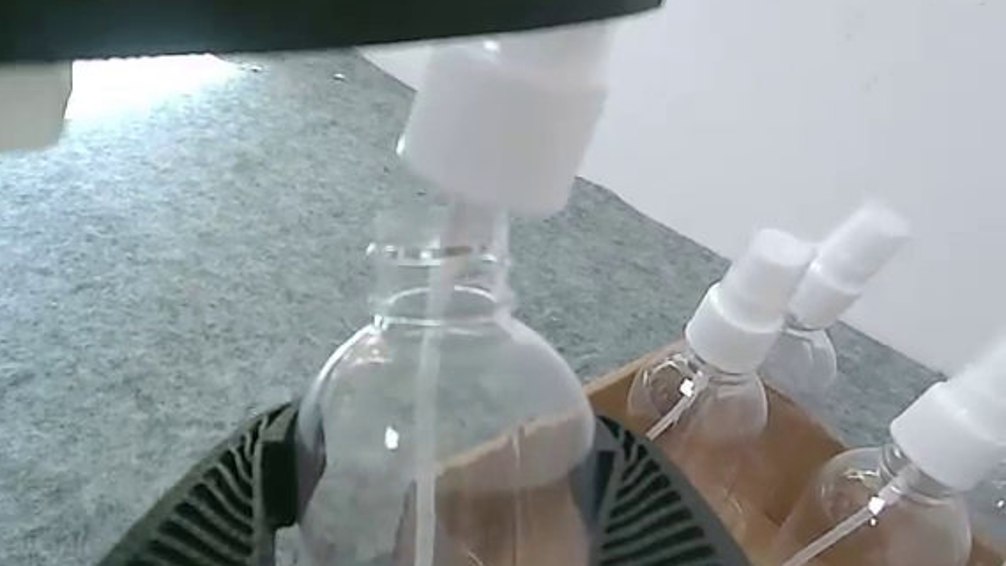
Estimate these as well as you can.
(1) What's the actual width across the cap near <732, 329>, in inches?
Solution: 0.8 in
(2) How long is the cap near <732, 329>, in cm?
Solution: 4.4 cm
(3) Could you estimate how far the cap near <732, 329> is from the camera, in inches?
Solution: 9.2 in
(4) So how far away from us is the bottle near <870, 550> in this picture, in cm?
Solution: 22.3 cm
